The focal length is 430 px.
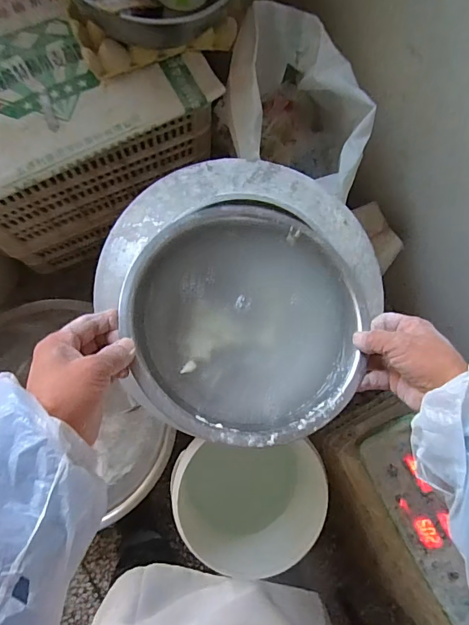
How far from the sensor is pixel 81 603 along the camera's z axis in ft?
3.747

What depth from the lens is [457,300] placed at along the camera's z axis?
85.9 cm

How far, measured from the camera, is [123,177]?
88.2 centimetres

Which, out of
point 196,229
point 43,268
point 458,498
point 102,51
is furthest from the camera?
point 43,268

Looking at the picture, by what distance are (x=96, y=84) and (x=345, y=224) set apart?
50.2 cm

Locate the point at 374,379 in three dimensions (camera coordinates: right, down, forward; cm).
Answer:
(14.0, 6.7, 41.9)

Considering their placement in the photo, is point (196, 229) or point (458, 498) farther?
point (196, 229)

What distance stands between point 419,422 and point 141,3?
71.9 cm

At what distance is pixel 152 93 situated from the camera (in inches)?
28.69

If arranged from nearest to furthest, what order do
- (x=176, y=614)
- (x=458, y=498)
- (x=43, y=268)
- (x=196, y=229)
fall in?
(x=458, y=498) < (x=196, y=229) < (x=176, y=614) < (x=43, y=268)

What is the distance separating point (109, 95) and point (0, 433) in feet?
2.076

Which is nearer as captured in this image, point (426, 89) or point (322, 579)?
point (426, 89)

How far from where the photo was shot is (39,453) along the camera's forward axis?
28.2 cm

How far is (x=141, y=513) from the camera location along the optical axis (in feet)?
3.886

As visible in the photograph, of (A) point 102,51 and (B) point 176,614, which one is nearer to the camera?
(B) point 176,614

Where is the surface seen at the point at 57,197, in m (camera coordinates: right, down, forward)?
(-0.348, -0.227, 0.851)

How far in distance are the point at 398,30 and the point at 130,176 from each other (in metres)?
0.549

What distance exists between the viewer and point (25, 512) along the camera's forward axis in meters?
0.271

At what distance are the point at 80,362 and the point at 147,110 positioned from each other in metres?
0.548

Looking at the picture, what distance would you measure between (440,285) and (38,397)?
823mm

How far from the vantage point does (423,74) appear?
71.0cm

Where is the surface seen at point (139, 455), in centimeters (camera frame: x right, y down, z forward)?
(-27.2, 40.9, 120.8)

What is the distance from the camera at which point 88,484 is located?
29.1 cm
